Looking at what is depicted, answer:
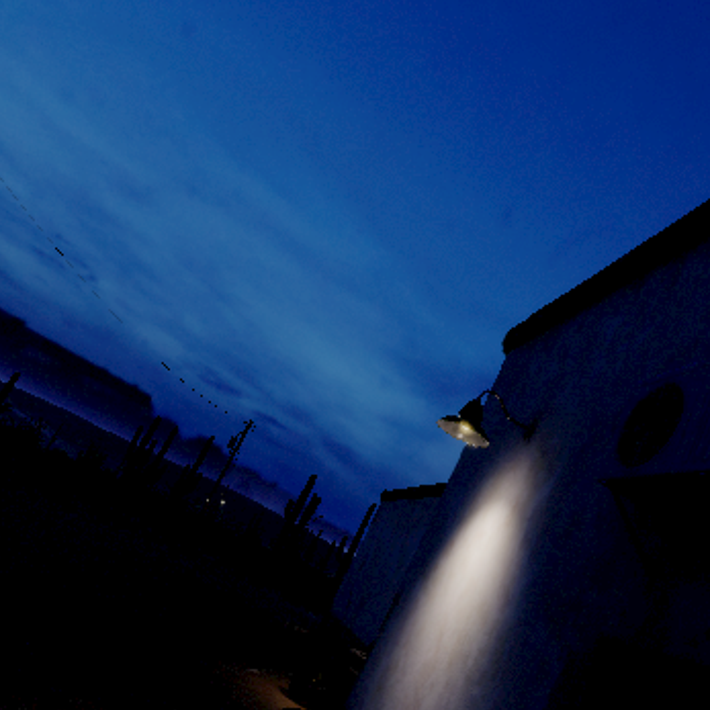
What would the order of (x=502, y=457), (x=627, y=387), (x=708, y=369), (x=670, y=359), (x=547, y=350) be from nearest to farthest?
(x=708, y=369) → (x=670, y=359) → (x=627, y=387) → (x=502, y=457) → (x=547, y=350)

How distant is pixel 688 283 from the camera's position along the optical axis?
4.07 metres

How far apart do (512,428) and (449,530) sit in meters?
1.11

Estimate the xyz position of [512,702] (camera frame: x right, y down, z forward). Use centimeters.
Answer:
(87, 191, 331)

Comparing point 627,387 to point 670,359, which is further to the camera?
point 627,387

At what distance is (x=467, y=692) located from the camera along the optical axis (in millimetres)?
3845

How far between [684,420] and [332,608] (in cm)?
1524

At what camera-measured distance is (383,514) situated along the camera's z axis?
53.9 feet

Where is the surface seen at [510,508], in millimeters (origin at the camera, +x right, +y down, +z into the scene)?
(1201, 1181, 4784)

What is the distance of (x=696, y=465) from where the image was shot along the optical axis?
228 cm

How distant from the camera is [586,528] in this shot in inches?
142

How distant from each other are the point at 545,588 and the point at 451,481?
2.94 metres

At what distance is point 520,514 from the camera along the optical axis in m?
4.55

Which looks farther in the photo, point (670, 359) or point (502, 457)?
point (502, 457)

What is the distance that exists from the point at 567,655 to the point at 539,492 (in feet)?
4.93

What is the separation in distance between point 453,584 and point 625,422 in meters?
2.63

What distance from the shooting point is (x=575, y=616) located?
10.5 ft

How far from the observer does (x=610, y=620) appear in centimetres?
292

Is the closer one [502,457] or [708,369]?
[708,369]

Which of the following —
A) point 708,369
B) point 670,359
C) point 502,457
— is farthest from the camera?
point 502,457

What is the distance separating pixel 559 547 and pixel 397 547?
33.4 ft

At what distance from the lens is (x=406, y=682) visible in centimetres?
486

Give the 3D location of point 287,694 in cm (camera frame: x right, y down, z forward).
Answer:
(-94, 491, 896)
